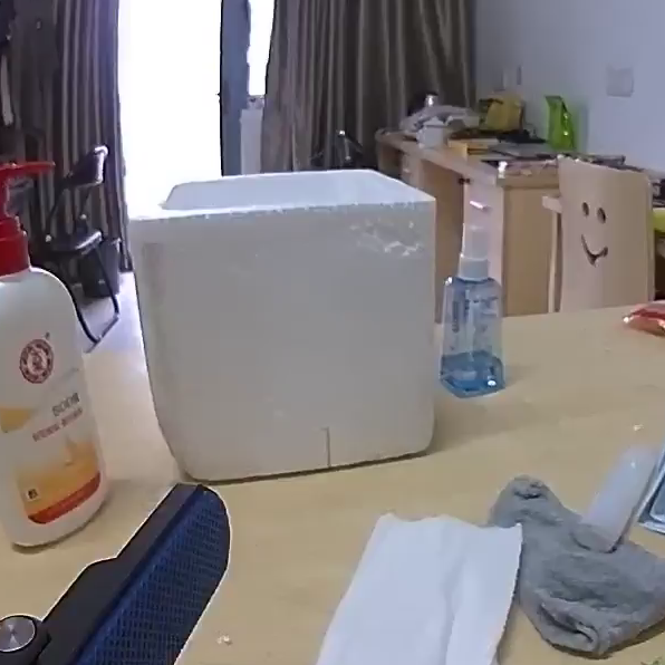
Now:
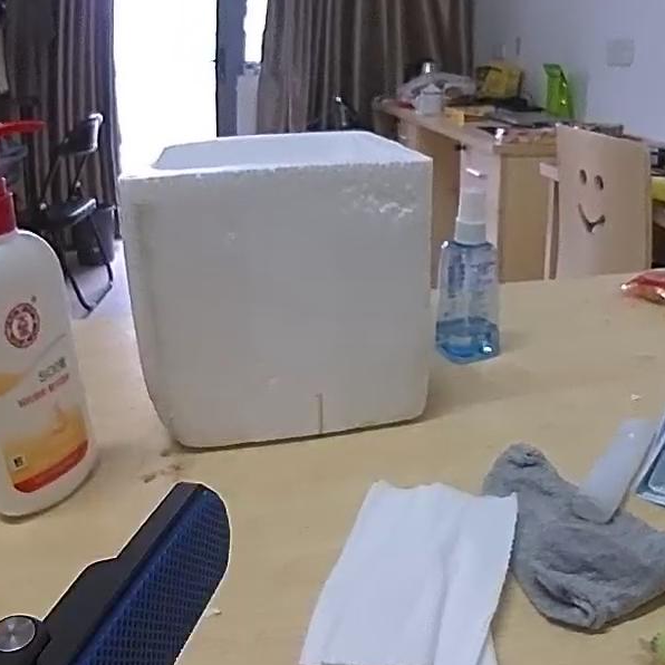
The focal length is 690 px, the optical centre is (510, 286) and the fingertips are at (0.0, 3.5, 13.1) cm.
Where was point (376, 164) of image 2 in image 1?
[380, 204]
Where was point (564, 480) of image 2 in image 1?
[567, 510]
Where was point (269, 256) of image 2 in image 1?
[277, 293]
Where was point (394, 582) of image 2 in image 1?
[402, 610]
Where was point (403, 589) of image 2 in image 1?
[411, 617]
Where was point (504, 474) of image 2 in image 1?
[509, 506]
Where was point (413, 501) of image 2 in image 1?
[420, 532]
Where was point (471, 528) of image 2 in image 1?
[477, 557]
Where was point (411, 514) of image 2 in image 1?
[418, 545]
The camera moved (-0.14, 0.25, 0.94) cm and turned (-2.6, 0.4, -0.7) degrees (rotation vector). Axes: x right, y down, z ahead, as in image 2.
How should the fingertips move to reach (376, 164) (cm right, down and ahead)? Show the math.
Match in image 1: (380, 204)
Lens distortion: small
Corrected for the turn = (380, 204) rotated by (2.6, -0.4, 0.7) degrees = (375, 170)
Parallax in y = 170 − 164 = 6 px, too small to triangulate
Depth by eye ≈ 36.3 cm
Right of the camera ≈ -7.2 cm
Down from the camera ≈ -6.6 cm
From the fingertips = (right, down, depth) − fingertips = (-7.2, -6.6, 36.3) − (0.0, 3.5, 13.1) = (-7.2, -10.1, 23.2) cm
If I closed now, would that point be between the fingertips? no
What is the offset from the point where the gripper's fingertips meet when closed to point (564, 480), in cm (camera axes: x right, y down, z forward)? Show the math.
Match in image 1: (567, 510)
Lens distortion: small
Corrected for the turn = (567, 510) rotated by (2.6, -0.4, 0.7) degrees = (559, 476)
Parallax in x = 559 − 564 = -5 px, too small to triangulate
Depth by eye ≈ 34.5 cm
Right of the camera ≈ 2.7 cm
Down from the camera ≈ 10.0 cm
From the fingertips = (right, down, depth) − fingertips = (2.7, 10.0, 34.5) − (0.0, 3.5, 13.1) = (2.7, 6.5, 21.4) cm
If I closed now, would that point be between the fingertips? no
